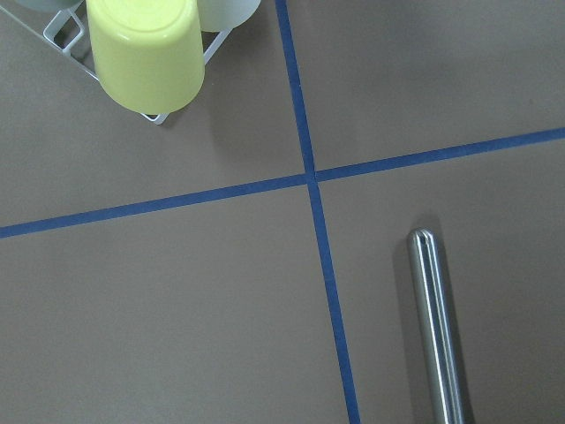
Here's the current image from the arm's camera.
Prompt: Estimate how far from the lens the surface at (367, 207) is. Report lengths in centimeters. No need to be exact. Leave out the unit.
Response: 37

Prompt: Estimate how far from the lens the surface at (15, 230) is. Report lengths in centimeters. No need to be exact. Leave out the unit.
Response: 38

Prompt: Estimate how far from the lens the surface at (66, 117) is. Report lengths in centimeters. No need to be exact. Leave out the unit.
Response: 38

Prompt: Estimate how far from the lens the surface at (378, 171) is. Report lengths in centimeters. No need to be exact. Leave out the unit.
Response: 37

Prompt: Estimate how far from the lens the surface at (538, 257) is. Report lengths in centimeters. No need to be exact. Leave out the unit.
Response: 36

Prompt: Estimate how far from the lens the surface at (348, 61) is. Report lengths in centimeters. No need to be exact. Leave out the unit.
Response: 37

